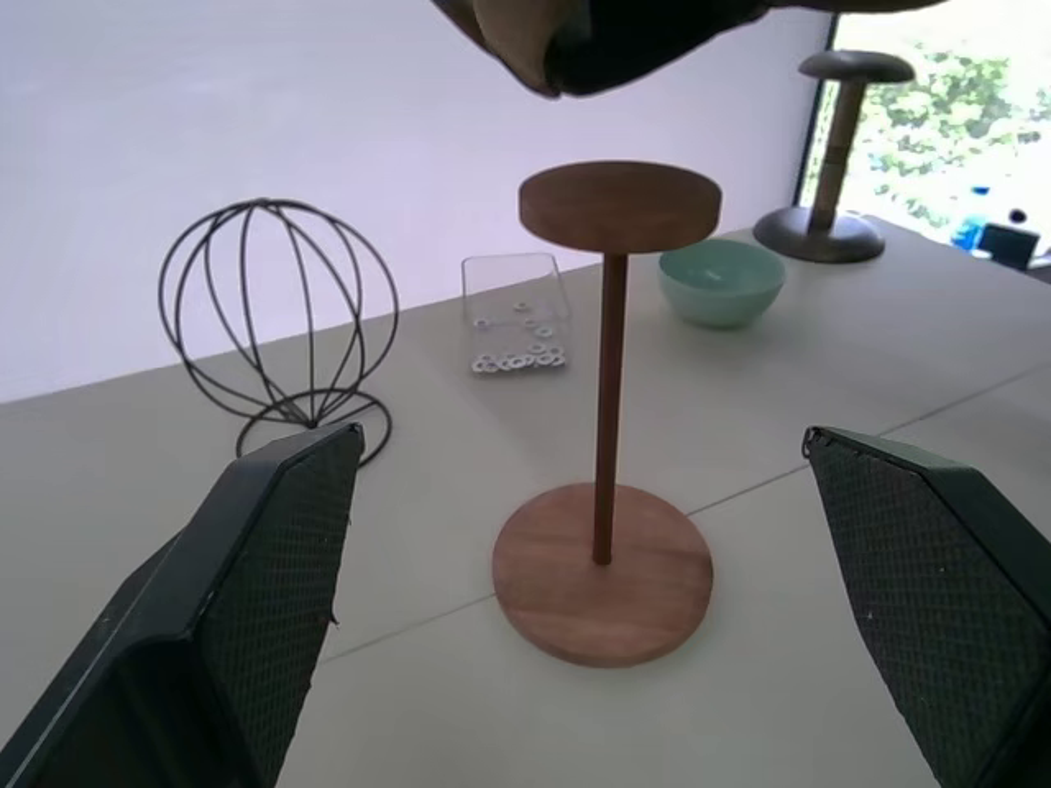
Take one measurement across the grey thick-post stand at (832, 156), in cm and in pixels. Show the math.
Physical size ~ 22.8 cm
Edge pixels: (815, 261), (851, 51)
Size in the image = sqrt((851 - 815)**2 + (261 - 51)**2) = 213 px
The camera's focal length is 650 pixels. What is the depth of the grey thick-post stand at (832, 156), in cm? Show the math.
Depth = focal length * physical size / size in the image = 650 * 22.8 / 213 = 69.6 cm
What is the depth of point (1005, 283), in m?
0.725
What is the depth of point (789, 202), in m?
0.993
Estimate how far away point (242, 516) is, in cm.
6.8
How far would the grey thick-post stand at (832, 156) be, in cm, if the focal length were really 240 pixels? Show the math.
Depth = focal length * physical size / size in the image = 240 * 22.8 / 213 = 25.7 cm
